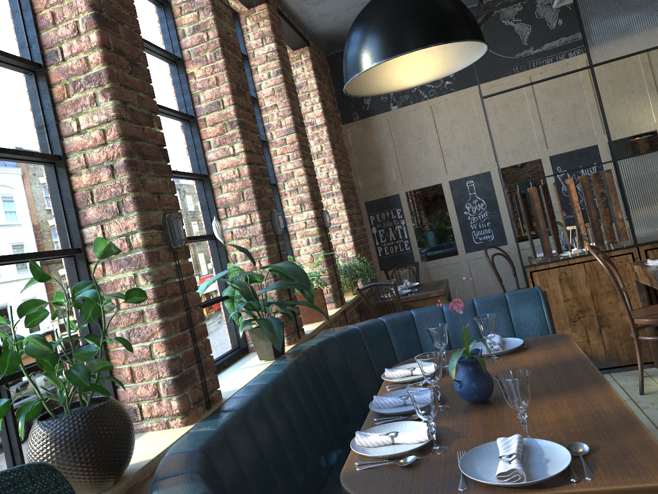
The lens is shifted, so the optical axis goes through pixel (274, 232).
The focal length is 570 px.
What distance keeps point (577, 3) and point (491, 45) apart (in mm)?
1834

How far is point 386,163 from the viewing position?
6.07 m

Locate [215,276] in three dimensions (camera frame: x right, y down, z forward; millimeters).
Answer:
(-289, 216, 2747)

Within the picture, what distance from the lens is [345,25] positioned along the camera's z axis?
216 inches

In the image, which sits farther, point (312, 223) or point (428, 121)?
point (428, 121)

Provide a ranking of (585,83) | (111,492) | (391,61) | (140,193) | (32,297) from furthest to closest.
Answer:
(585,83)
(391,61)
(140,193)
(32,297)
(111,492)

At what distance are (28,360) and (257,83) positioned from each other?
10.3 ft

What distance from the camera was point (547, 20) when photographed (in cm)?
554

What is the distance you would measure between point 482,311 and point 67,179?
226 cm

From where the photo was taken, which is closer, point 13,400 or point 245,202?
point 13,400

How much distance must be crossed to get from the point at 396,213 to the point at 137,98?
4.34 metres

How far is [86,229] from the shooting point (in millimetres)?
2033

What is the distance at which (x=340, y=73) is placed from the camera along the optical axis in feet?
20.4

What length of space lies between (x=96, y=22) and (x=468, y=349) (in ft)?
5.72

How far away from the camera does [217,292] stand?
306cm

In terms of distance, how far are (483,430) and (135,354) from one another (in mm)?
1170

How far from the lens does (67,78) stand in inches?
80.0

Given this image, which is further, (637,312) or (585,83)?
(585,83)

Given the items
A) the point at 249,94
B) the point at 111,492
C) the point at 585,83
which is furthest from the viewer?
the point at 585,83

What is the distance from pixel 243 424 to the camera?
6.41 ft

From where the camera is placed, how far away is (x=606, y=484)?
49.8 inches

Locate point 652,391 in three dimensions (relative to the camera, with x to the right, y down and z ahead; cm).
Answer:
(229, 96, 343)

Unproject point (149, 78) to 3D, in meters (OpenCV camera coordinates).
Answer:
(-0.50, -0.61, 2.26)
